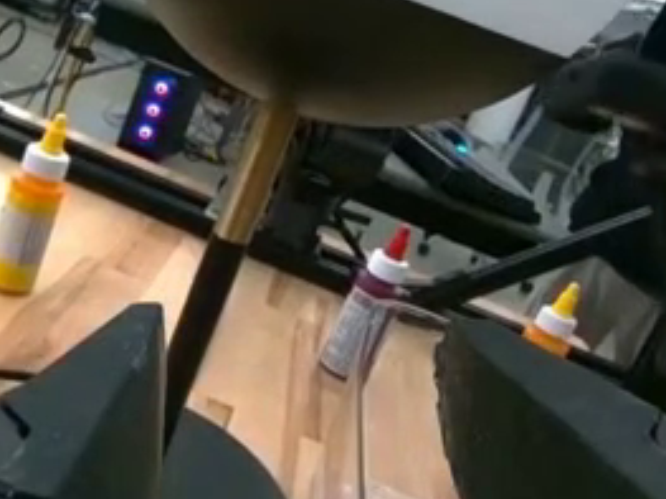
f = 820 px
Looking at this photo, what's the depth of the surface at (140, 444)? In m, please. Tell me briefly.
Depth: 0.085 metres.
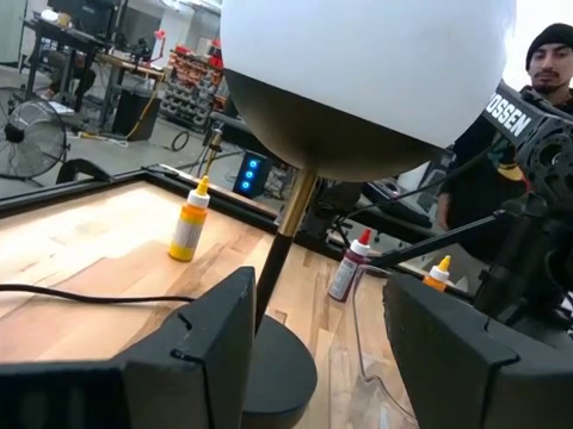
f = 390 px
Looking at this photo, what's the depth of the surface at (503, 56)? In m, please. Tell me briefly.
Depth: 0.254 metres.
